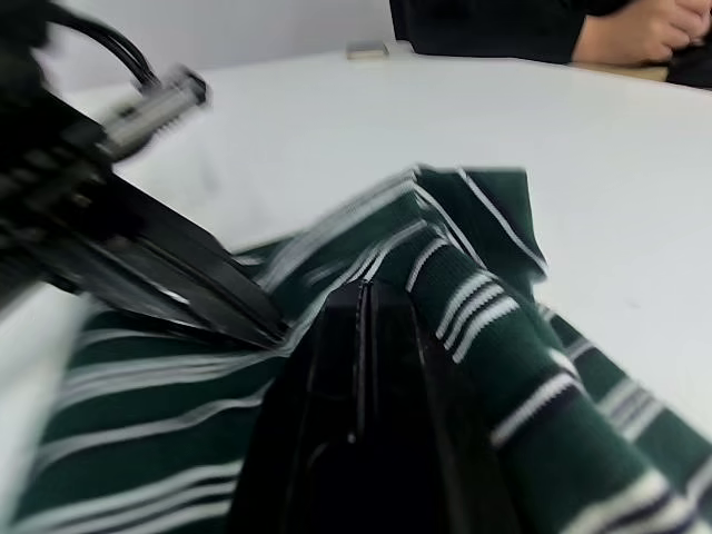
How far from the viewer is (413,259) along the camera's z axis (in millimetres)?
106

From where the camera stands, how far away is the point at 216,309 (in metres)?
0.11

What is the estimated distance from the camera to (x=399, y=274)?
0.10 metres

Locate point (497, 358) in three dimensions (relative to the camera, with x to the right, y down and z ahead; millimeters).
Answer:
(30, 17, 74)

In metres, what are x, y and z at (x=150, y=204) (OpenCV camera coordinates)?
(-0.071, -0.026, 0.115)

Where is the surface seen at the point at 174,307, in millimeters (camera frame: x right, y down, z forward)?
(-58, 8, 105)

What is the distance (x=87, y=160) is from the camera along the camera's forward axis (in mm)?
106

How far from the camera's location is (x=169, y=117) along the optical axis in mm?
127

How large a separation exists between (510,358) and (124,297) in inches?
4.35

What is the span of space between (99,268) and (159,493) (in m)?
0.07

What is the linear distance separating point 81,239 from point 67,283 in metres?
0.02

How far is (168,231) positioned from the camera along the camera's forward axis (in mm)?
113

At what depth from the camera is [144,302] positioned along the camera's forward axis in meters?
0.10

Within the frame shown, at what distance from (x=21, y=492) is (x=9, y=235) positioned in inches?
3.20

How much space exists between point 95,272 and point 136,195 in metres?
0.03

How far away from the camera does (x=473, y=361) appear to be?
0.249 feet

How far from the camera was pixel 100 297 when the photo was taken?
105 millimetres
